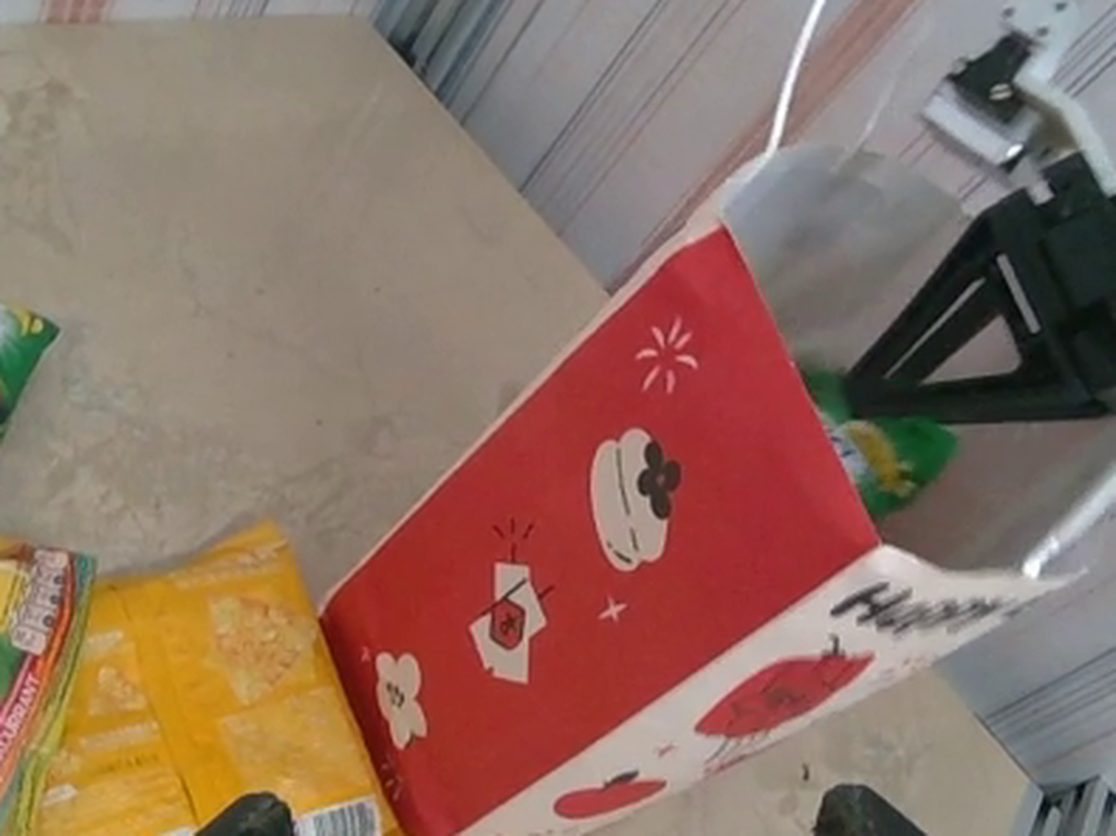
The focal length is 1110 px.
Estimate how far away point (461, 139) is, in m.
0.781
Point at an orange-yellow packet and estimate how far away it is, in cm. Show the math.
Pixel: (207, 696)
Endpoints: (42, 799), (339, 691)
Apparent span = √((339 - 42)² + (799 - 691)²) = 316 px
Real span ≈ 11.3 cm
Depth = focal length · real span / apparent span = 1110 · 11.3 / 316 = 39.7 cm
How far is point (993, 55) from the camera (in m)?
0.365
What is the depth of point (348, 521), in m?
0.521
